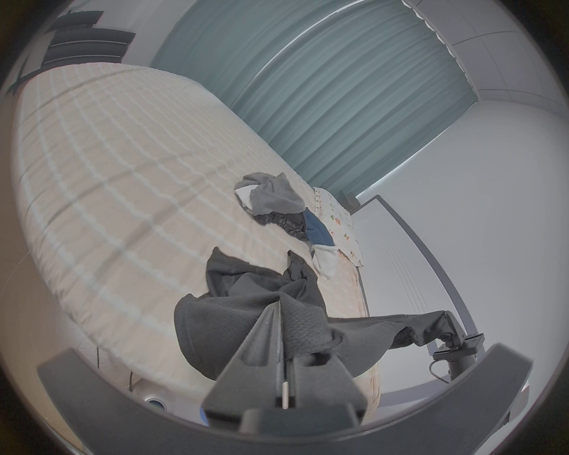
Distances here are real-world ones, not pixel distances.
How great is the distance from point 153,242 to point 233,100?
5.746 ft

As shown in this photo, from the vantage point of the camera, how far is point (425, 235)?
0.690 m

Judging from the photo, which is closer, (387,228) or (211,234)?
(211,234)

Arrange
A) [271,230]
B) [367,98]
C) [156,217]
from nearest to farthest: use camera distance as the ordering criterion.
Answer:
1. [156,217]
2. [271,230]
3. [367,98]

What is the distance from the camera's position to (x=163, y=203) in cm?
28.0

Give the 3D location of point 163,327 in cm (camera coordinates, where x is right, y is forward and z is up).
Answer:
(-18.2, 16.9, -15.3)

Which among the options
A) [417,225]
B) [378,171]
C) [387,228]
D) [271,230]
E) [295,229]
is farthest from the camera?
[378,171]

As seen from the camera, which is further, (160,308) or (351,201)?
(351,201)

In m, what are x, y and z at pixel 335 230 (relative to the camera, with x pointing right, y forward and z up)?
(0.302, 0.872, -0.023)

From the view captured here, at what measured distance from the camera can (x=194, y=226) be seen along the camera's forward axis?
0.315 metres

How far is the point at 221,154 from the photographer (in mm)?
564

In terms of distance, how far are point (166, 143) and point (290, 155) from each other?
4.467 ft

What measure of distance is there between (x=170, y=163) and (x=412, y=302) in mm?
1051

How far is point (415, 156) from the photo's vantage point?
1212mm

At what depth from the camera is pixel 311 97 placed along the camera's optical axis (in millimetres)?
1199

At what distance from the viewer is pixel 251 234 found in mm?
439

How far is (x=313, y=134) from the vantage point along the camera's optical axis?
139.7 cm

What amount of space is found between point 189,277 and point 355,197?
5.756 ft

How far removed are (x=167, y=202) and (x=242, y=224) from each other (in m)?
0.209

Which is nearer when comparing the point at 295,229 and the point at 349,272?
the point at 295,229

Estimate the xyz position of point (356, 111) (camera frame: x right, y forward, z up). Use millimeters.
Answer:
(710, 1193, 1127)

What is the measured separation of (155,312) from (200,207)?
0.255m

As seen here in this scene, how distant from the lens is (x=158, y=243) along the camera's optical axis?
23.4 centimetres
